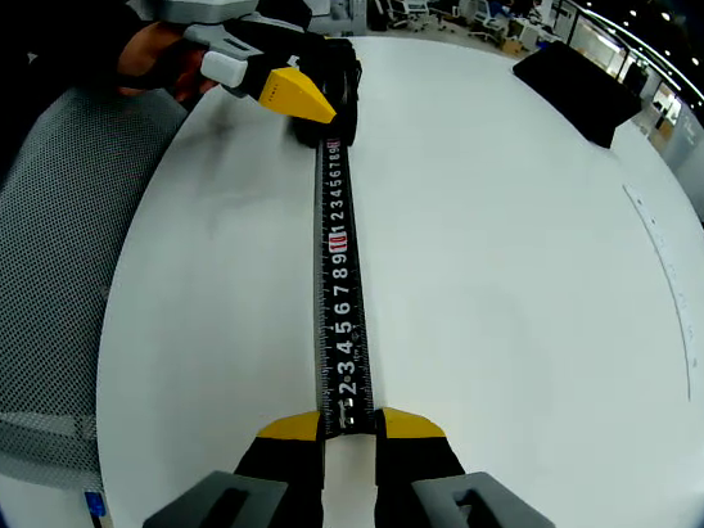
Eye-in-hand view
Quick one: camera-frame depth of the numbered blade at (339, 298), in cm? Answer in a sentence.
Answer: From the viewpoint of this photo, the numbered blade at (339, 298) is 12.6 cm away.
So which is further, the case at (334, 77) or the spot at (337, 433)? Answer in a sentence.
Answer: Given the case at (334, 77) and the spot at (337, 433), the farther one from the lens is the case at (334, 77).
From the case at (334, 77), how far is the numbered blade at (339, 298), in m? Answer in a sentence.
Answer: Measured in 3D, the distance from the case at (334, 77) to the numbered blade at (339, 298) is 0.170 m.
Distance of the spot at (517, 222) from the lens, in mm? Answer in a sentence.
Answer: Looking through the camera, the spot at (517, 222) is about 170 mm away.
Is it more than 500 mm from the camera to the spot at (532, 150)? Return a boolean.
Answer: False
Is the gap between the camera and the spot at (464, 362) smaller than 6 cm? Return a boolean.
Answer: False
